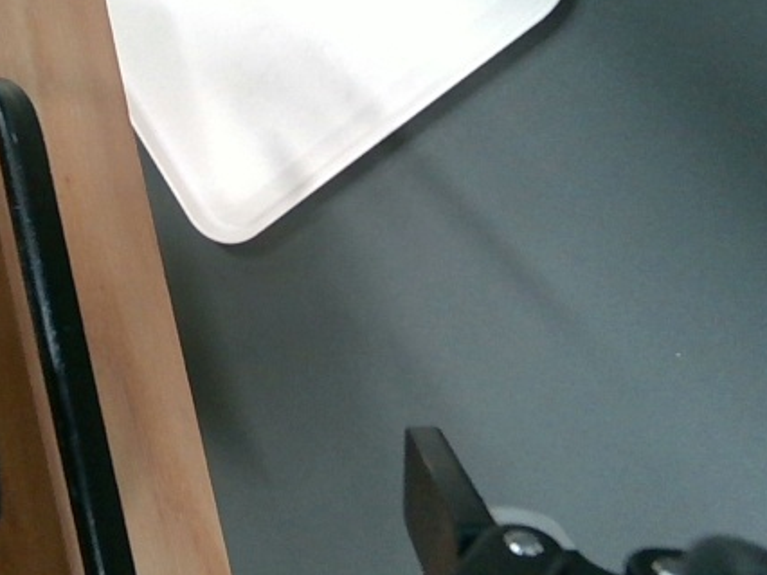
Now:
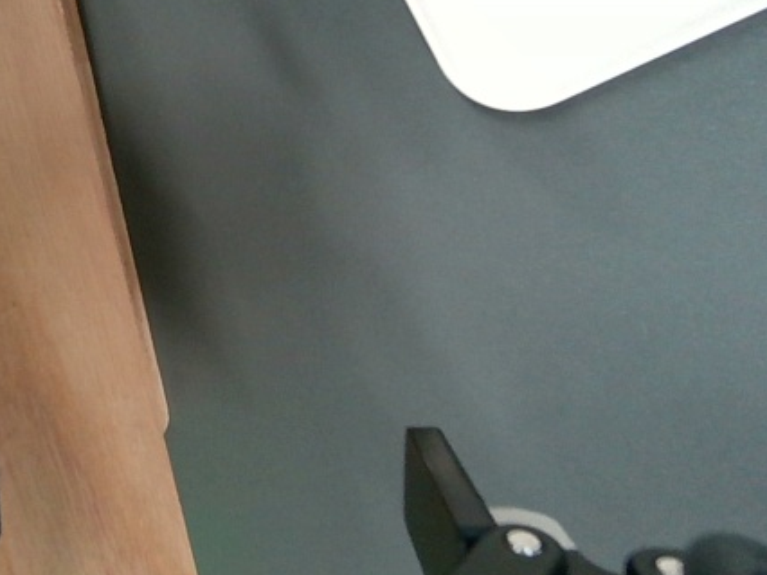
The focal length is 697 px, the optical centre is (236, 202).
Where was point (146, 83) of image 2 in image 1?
hidden
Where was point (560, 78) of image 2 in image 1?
[258, 222]
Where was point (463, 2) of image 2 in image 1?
[198, 181]
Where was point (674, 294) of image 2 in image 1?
[354, 364]
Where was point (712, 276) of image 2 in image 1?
[372, 347]
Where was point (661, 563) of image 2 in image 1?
on the gripper
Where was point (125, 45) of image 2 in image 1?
hidden
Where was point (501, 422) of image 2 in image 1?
[273, 486]
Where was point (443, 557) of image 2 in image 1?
on the gripper
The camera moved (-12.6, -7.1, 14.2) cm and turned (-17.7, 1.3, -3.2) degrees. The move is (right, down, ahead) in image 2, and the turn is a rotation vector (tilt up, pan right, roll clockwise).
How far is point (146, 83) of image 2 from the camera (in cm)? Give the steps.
Same point in image 1: hidden, so can't triangulate
Depth: about 37.8 cm
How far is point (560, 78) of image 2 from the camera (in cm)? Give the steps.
Same point in image 1: (258, 222)
Lens distortion: small
Without the rotation = (258, 222) rotated by (17.7, -1.3, 3.2) degrees = (248, 2)
Parallax in x = 248 - 560 = -312 px
Pixels from centre = 248 - 236 = 12 px
Depth = (focal length * move right - pixels from centre * move ahead) / parallax = (697 * (-12.6) - 12 * 14.2) / (-312) = (-8782.2 - 170.4) / (-312) = -8952.6 / (-312) = 28.7 cm
